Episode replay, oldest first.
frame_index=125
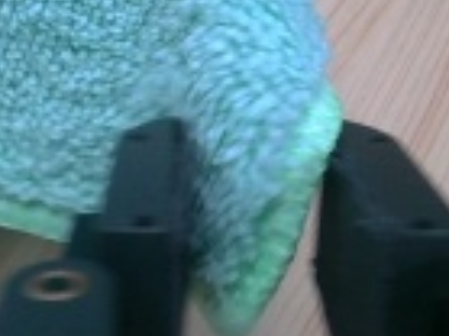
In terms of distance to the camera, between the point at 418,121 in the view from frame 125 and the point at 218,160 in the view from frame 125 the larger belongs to the point at 418,121 in the view from frame 125.
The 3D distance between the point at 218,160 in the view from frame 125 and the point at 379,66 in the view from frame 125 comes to 105 mm.
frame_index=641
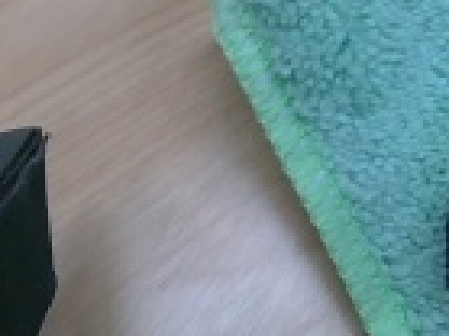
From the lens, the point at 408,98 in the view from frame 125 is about 193 mm away.
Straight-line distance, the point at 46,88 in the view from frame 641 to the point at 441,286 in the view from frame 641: 75 mm.
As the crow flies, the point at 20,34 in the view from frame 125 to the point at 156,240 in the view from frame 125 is 59 mm.
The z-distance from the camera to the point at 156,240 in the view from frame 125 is 77 mm.
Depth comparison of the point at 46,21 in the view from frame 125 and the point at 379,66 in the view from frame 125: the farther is the point at 379,66 in the view from frame 125.
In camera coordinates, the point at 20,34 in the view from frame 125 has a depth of 120 mm.
